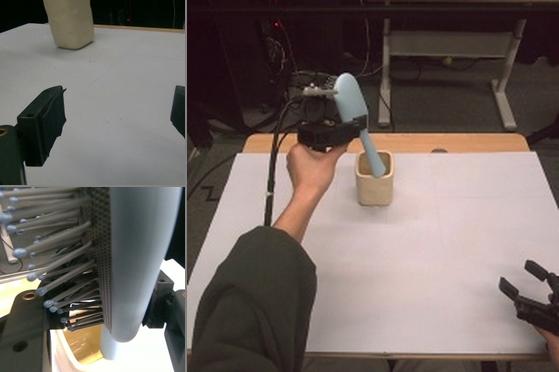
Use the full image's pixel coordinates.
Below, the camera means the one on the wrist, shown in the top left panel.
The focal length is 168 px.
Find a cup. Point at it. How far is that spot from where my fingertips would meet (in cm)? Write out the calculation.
Where the fingertips would meet: at (117, 102), depth ≈ 11.2 cm
Cup: at (70, 23), depth ≈ 34.4 cm
Ahead = object depth − fingertip depth = 34.4 − 11.2 = 23.2 cm
Right of the fingertips ≈ -7.9 cm
Down from the fingertips ≈ -14.8 cm
Straight-line distance = √(ahead² + right² + down²) = √(23.2² + (-7.9)² + (-14.8)²) = 28.6 cm
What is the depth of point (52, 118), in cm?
8.1
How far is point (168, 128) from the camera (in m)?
0.18
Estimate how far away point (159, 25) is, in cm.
158.7
